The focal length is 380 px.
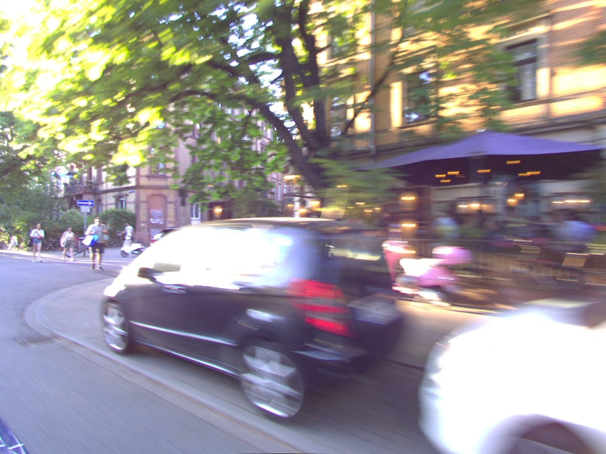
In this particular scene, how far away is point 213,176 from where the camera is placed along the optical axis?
14.8 meters

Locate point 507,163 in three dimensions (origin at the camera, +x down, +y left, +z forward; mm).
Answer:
(-1745, -5773, 10972)

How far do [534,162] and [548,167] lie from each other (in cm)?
37

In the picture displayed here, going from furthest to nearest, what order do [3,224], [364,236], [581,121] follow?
[3,224], [581,121], [364,236]

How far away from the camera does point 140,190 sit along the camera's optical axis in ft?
92.7

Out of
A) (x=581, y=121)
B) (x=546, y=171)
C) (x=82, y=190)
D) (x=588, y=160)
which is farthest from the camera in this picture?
(x=82, y=190)

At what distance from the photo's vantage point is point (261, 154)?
1460 centimetres

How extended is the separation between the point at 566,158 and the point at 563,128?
307 centimetres

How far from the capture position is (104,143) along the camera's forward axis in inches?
298

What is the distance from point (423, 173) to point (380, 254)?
28.7 feet

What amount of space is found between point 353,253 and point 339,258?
122 cm

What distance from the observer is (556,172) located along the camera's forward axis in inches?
420

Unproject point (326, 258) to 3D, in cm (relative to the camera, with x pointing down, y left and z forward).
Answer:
(36, -27, 442)

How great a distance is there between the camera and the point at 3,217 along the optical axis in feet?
85.2

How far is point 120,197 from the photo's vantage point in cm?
2984

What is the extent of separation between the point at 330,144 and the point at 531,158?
5420 millimetres

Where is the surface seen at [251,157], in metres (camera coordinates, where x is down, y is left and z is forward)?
(-2.74, 2.10, 15.15)

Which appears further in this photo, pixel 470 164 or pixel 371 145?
pixel 371 145

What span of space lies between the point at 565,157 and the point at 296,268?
844 cm

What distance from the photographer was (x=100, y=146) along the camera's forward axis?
7.66 meters

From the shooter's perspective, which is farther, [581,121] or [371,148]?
[371,148]

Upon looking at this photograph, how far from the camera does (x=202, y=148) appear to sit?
1424 centimetres
